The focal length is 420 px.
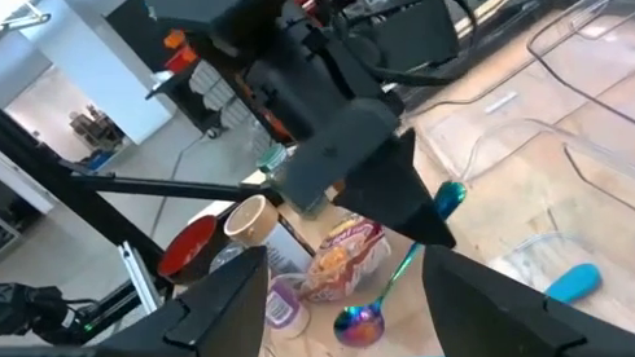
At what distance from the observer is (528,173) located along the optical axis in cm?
41.0

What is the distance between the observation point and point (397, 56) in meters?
0.228

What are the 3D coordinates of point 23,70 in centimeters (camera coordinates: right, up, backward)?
(-326.8, 120.3, -452.3)

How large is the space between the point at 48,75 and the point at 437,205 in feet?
18.081

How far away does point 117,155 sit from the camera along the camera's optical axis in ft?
17.071

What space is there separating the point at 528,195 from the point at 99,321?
28.76 inches

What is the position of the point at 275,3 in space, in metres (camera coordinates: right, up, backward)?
(-0.019, 0.080, -0.192)

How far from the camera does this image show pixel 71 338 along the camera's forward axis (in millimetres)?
734

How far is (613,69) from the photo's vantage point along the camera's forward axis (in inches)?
17.54

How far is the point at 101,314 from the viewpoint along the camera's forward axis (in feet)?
2.465

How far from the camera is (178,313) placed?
2.60 inches

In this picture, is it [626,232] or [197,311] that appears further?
[626,232]

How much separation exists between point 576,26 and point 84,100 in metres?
5.389

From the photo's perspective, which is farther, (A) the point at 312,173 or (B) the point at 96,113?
(B) the point at 96,113

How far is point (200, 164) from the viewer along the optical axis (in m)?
4.100

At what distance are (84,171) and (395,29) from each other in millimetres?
550

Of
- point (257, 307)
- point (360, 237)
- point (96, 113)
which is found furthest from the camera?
point (96, 113)

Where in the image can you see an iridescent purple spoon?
[360,325]
